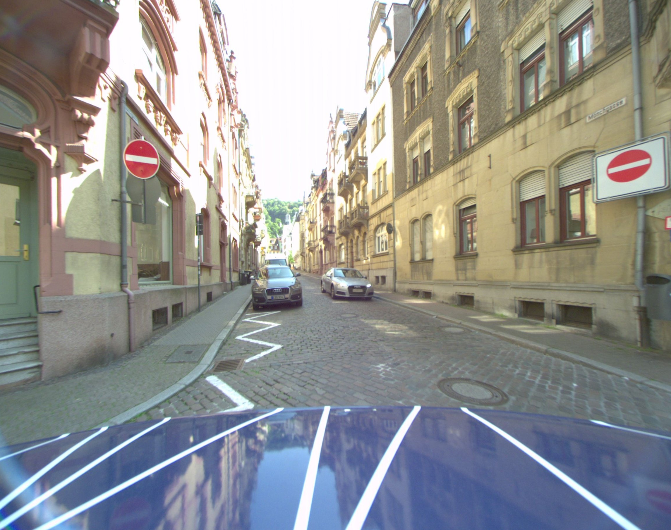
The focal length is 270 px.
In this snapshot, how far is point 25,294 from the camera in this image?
13.1 feet

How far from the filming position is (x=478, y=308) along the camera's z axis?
844cm

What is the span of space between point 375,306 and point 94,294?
8.50m

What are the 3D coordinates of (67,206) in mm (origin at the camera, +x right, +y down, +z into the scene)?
(-3875, -843, 3763)

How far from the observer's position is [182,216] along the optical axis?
7874mm

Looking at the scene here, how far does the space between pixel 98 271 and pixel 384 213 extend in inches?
539

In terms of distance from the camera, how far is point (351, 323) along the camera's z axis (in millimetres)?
7441

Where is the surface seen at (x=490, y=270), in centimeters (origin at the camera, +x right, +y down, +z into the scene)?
(460, 19, 808)

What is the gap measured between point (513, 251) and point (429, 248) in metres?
4.27

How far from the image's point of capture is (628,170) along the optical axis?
4.76m

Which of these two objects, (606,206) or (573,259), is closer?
(606,206)

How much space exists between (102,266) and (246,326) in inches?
154

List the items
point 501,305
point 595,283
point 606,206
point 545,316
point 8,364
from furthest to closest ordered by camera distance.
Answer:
point 501,305
point 545,316
point 595,283
point 606,206
point 8,364

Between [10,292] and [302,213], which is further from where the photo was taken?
[302,213]

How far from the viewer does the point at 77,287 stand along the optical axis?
3.79 meters

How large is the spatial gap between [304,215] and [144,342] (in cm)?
5155

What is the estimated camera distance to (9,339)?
3629 millimetres

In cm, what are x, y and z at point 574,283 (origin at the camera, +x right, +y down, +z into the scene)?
(509, 40, 582)

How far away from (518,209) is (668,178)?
114 inches

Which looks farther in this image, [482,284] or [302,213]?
[302,213]

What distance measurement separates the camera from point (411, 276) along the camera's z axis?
41.6 ft

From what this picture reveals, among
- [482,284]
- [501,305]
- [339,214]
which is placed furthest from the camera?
[339,214]

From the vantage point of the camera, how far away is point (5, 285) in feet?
12.7
